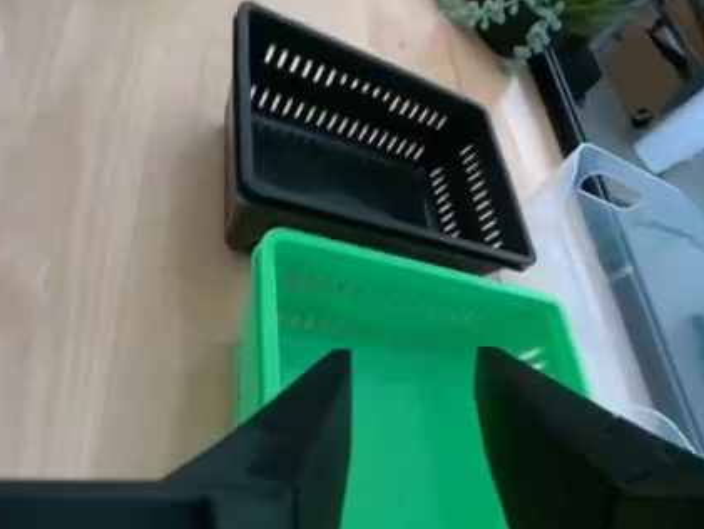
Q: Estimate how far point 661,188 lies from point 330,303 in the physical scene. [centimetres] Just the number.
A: 26.2
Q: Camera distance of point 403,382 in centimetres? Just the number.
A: 25.8
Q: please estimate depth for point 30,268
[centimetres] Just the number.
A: 19.8
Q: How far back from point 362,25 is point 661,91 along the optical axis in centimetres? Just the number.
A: 268.7
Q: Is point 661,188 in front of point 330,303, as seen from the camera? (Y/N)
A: N
